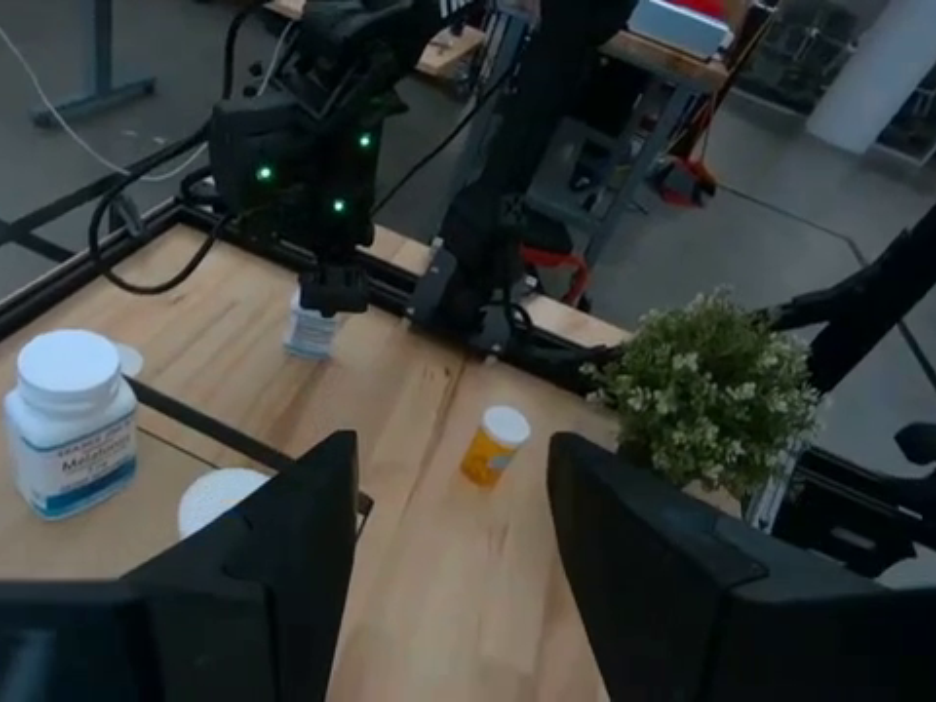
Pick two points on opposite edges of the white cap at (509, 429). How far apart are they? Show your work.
True size: about 4.3 cm
Opposite edges: (488, 408), (523, 442)
Apparent size = sqrt((523 - 488)^2 + (442 - 408)^2) = 49 px
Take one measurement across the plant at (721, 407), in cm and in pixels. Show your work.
True size: about 16.6 cm
Opposite edges: (645, 316), (775, 471)
Apparent size = sqrt((775 - 645)^2 + (471 - 316)^2) = 202 px
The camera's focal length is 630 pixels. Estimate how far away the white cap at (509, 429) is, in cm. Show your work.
Distance from the camera = focal length * true size / apparent size = 630 * 4.3 / 49 = 55.3 cm
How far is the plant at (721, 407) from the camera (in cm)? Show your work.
Distance from the camera = focal length * true size / apparent size = 630 * 16.6 / 202 = 51.8 cm
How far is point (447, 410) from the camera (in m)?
0.66
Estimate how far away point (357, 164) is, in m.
0.49
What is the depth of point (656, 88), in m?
2.30
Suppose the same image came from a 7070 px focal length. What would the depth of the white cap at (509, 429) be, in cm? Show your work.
Distance from the camera = focal length * true size / apparent size = 7070 * 4.3 / 49 = 620.4 cm
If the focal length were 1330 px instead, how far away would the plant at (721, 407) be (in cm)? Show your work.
Distance from the camera = focal length * true size / apparent size = 1330 * 16.6 / 202 = 109.3 cm
